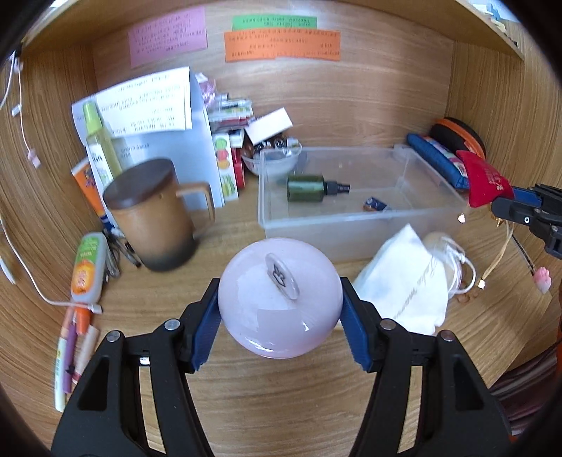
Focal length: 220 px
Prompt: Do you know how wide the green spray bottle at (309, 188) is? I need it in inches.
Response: 1.6

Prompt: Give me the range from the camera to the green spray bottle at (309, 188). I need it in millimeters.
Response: 301

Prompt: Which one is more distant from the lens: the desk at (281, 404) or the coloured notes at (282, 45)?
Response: coloured notes

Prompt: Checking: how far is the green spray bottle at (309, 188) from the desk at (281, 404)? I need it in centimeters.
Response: 26.5

